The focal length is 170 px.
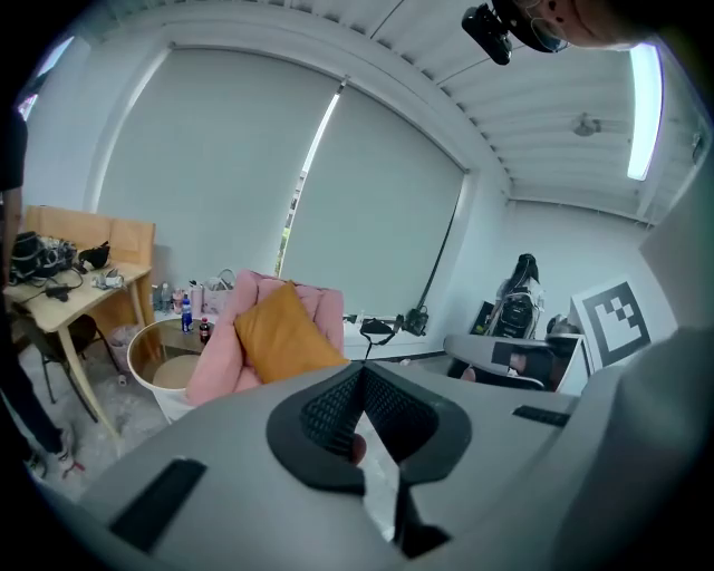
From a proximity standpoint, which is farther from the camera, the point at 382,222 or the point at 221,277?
the point at 382,222

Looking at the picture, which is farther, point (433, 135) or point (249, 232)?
point (433, 135)

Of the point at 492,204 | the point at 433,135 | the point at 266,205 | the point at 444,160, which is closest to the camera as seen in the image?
the point at 266,205

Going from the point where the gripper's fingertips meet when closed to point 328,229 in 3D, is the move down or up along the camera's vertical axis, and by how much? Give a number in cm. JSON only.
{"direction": "up", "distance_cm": 48.7}

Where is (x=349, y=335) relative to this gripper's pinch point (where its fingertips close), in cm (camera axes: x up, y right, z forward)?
(-43.5, -9.5, 142.7)

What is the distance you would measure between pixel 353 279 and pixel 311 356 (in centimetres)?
97.0

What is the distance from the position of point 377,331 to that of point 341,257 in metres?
0.838

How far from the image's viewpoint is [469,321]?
7.928 feet

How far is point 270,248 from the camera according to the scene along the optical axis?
1.200m

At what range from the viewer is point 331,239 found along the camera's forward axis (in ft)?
4.420

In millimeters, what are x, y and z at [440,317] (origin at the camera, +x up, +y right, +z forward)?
(-436, 1030, 2005)

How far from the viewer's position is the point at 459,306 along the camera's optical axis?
6.977ft

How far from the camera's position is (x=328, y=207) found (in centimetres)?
124.9

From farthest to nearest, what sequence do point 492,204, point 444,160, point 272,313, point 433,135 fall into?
point 492,204 > point 444,160 > point 433,135 > point 272,313

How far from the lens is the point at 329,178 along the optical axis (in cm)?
117.3

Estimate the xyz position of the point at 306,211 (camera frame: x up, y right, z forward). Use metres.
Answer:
(0.544, -0.399, 1.190)

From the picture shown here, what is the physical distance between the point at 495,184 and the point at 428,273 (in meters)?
1.648

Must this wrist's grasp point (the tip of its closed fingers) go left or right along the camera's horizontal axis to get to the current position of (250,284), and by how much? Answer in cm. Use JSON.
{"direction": "left", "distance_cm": 60.7}

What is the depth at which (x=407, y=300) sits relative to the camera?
201.0cm

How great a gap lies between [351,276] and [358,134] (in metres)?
1.233

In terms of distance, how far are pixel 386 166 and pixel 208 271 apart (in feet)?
5.571

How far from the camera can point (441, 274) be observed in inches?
77.45

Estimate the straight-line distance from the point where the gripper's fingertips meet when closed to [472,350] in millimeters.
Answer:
77

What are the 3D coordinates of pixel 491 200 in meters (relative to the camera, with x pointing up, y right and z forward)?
(1.130, 1.799, 1.813)

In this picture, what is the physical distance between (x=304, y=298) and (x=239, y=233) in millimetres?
718

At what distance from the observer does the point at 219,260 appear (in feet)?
3.422

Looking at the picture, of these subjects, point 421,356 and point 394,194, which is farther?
point 421,356
